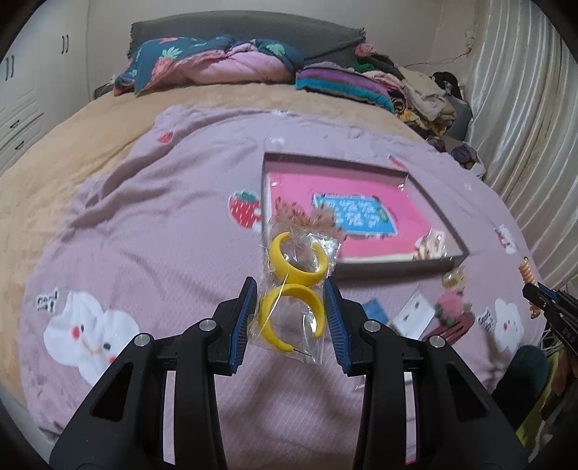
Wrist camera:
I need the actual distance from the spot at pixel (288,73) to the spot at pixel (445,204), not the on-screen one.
About 1.146 m
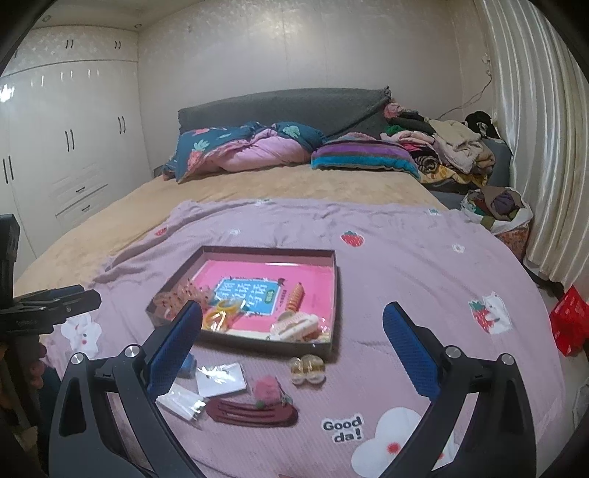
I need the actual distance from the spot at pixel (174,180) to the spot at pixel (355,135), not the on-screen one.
About 1.379 m
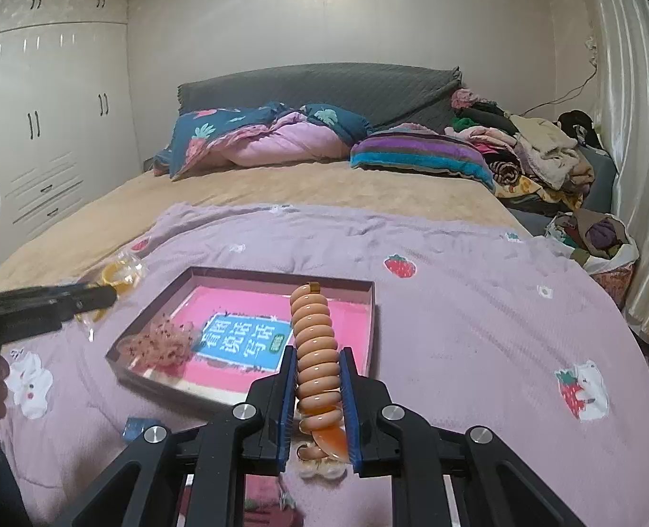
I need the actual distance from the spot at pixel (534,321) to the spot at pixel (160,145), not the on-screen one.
About 3.040 m
